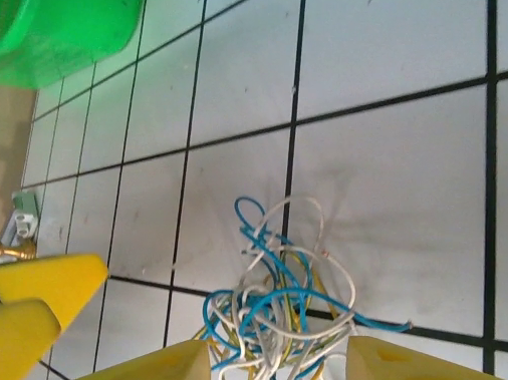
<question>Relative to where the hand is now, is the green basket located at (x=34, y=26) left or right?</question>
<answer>I'd say left.</answer>
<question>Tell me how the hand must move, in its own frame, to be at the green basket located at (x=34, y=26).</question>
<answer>Shift 19.1 centimetres to the left, 6.6 centimetres up and 28.2 centimetres forward.</answer>
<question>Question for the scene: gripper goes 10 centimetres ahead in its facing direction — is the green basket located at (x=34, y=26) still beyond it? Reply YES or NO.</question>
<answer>YES</answer>
